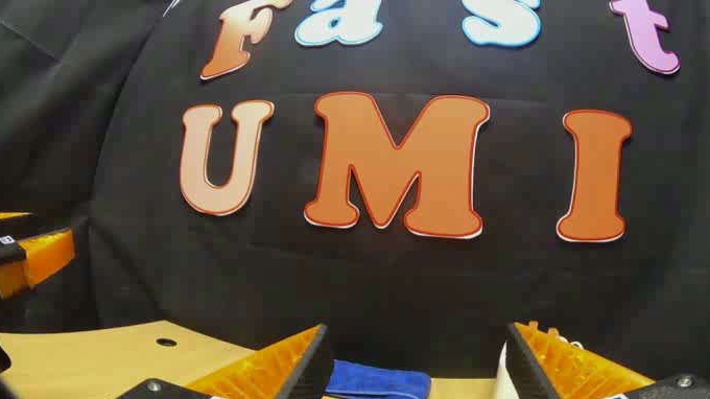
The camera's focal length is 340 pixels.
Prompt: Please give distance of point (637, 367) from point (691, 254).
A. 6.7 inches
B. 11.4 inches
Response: B.

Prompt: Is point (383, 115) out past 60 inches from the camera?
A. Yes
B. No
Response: B.

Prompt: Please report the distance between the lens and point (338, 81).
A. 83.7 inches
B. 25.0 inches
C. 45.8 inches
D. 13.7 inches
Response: B.

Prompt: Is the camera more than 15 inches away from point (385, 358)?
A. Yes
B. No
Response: A.

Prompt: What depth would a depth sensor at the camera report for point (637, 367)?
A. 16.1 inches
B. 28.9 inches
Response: A.

